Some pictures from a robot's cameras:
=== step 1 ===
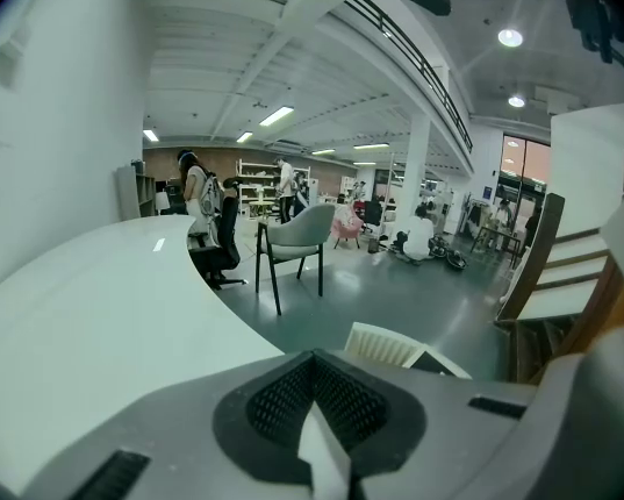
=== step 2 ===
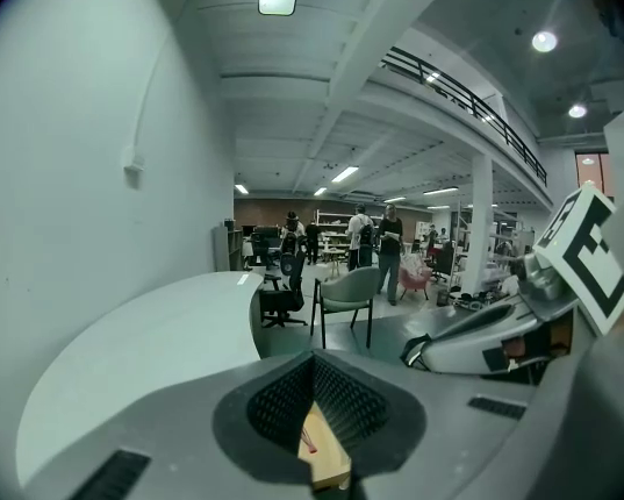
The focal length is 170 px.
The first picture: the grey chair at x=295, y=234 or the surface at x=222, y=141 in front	grey chair at x=295, y=234
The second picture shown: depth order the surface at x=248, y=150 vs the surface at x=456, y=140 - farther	surface at x=248, y=150
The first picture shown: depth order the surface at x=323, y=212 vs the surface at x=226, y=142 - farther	surface at x=226, y=142
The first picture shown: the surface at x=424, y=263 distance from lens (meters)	2.7
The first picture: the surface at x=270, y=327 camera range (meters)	1.1
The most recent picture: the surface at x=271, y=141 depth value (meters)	2.8
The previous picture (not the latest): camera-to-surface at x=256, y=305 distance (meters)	1.3
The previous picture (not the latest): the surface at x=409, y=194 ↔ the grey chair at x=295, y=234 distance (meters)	2.6
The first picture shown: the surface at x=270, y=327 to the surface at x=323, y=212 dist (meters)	0.8
